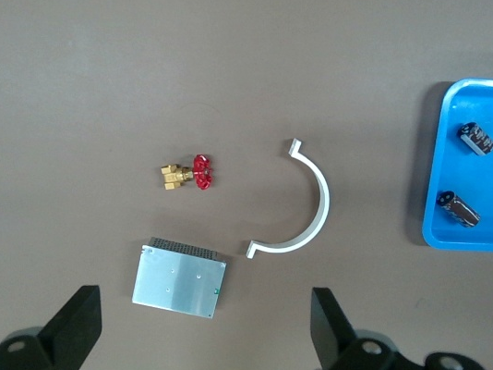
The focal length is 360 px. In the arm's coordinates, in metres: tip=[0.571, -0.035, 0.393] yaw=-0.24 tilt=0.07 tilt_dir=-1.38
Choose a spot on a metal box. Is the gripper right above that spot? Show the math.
Metal box: at (179, 276)
Where the gripper would land: (214, 173)
Offset right in the picture: about -0.058 m
Offset up in the picture: about -0.154 m
Picture right, in the arm's axes = (cos(yaw), sin(yaw)) = (cos(-0.24), sin(-0.24)) = (0.971, -0.238)
Picture up, in the arm's axes = (-sin(yaw), cos(yaw)) = (0.238, 0.971)
Move = offset right * picture right + offset up * picture up = -0.058 * (0.971, -0.238) + (-0.154) * (0.238, 0.971) = (-0.093, -0.136) m
Target = tip + move = (0.571, -0.035) + (-0.093, -0.136) = (0.478, -0.171) m
Length of the move = sqrt((-0.093)^2 + (-0.136)^2) = 0.165 m
Lined up (within 0.02 m)? 0.165 >= 0.02, so no
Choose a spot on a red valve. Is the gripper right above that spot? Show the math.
Red valve: at (201, 169)
Where the gripper would land: (214, 173)
Offset right in the picture: about -0.017 m
Offset up in the picture: about 0.012 m
Picture right, in the arm's axes = (cos(yaw), sin(yaw)) = (cos(-0.24), sin(-0.24)) = (0.971, -0.238)
Picture up, in the arm's axes = (-sin(yaw), cos(yaw)) = (0.238, 0.971)
Move = offset right * picture right + offset up * picture up = -0.017 * (0.971, -0.238) + 0.012 * (0.238, 0.971) = (-0.014, 0.016) m
Target = tip + move = (0.571, -0.035) + (-0.014, 0.016) = (0.557, -0.019) m
Length of the move = sqrt((-0.014)^2 + 0.016^2) = 0.021 m
Lined up (within 0.02 m)? 0.021 >= 0.02, so no
